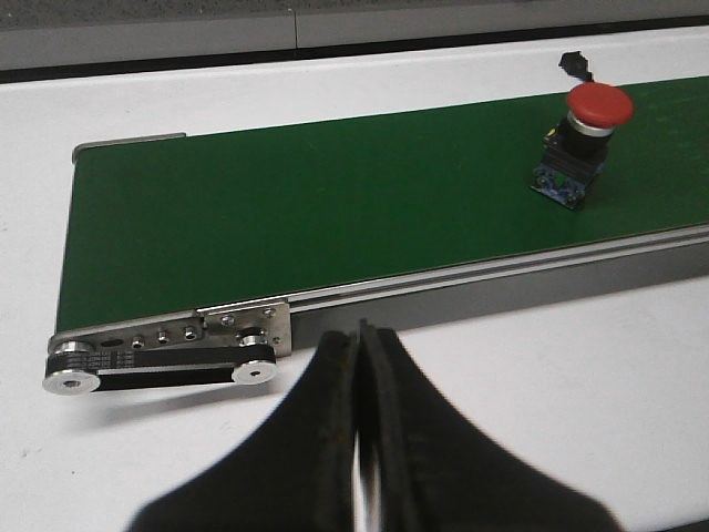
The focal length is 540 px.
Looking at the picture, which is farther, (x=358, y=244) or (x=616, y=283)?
(x=616, y=283)

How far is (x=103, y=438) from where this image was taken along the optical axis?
1.096ft

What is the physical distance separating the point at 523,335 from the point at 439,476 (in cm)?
34.2

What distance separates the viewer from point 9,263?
0.409 m

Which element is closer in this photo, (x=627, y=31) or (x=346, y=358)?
(x=346, y=358)

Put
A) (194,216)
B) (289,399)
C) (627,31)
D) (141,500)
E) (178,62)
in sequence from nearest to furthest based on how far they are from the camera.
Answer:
(289,399), (141,500), (194,216), (178,62), (627,31)

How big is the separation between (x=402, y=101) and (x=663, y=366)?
0.325 meters

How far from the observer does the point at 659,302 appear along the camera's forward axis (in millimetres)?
409

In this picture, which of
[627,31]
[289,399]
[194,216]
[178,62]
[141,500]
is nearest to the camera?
[289,399]

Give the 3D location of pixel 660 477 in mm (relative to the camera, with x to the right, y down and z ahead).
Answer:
(185, 143, 332)

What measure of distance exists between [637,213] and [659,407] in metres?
0.128

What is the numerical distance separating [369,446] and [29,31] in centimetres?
56.3

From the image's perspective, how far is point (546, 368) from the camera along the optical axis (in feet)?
1.223

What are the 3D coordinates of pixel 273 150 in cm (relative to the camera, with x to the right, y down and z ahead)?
(-6.0, -6.7, 39.6)

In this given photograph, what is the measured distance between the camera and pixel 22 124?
0.502 m

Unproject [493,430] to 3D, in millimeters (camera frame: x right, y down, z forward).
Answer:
(87, 120, 346)

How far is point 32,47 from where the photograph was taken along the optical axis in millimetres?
523

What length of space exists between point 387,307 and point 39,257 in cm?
26.4

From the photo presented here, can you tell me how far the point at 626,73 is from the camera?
0.587 meters

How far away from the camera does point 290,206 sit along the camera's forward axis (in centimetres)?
36.3

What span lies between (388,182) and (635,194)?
0.562ft

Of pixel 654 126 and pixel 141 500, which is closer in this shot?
pixel 141 500

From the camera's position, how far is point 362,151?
39.8cm
